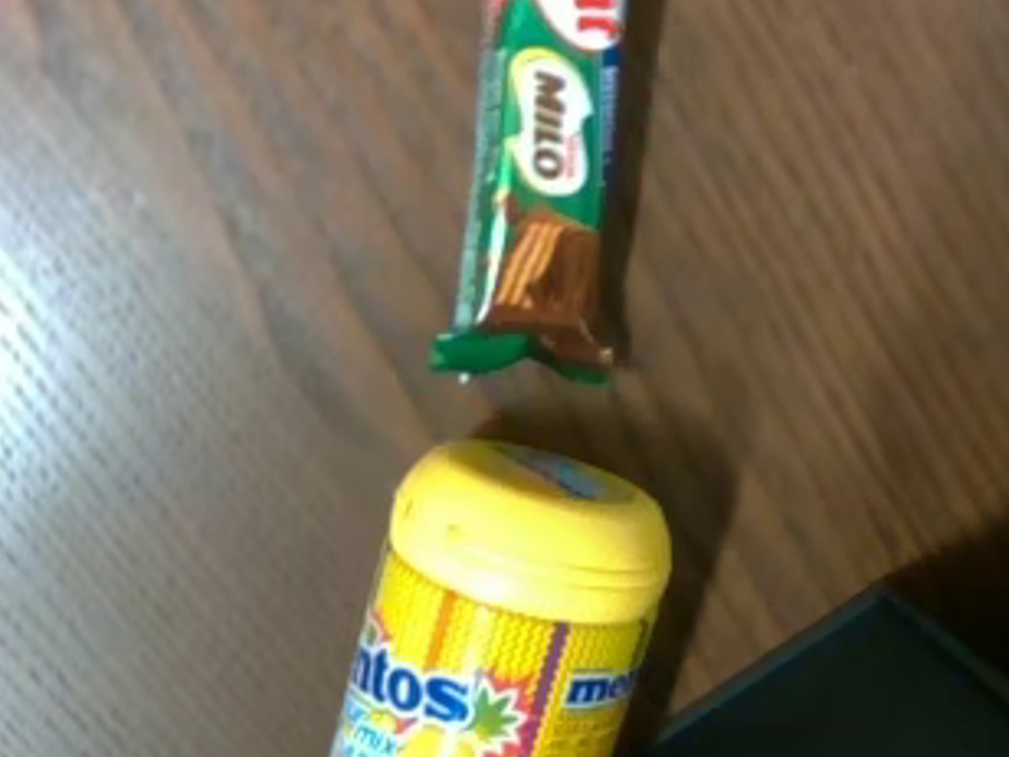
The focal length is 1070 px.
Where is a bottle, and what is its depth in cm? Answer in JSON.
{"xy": [529, 539], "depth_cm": 19.5}
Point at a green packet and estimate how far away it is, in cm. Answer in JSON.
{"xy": [529, 312], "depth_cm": 21.9}
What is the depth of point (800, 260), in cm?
24.2
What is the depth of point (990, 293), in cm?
24.8
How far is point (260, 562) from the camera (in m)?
0.24
